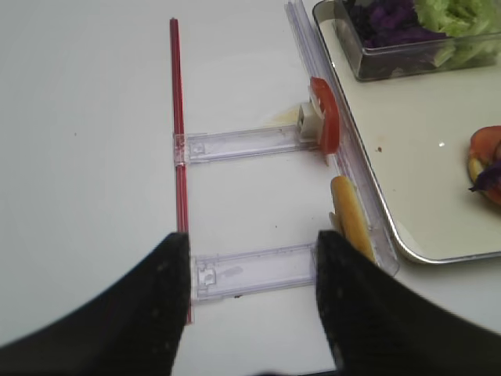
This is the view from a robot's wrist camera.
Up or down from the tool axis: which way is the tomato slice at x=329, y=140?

down

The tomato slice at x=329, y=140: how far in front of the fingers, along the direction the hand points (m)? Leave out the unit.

0.248

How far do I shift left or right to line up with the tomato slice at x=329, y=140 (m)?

0.077 right

